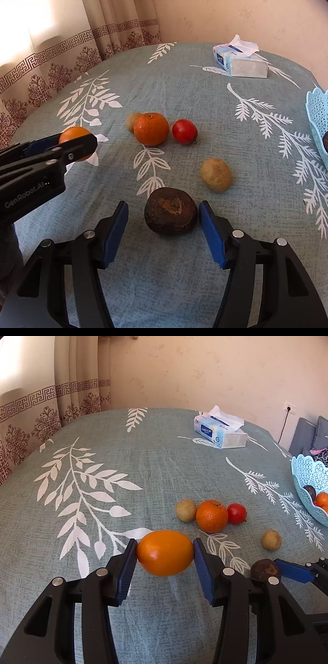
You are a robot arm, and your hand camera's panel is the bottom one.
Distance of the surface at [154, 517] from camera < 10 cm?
no

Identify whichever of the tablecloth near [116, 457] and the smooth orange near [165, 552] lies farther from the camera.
the tablecloth

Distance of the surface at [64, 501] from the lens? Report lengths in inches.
7.8 in

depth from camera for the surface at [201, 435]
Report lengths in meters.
0.387 m

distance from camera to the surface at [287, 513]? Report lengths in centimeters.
20.4 cm

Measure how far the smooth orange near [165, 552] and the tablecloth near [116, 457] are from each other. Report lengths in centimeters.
23.1 cm

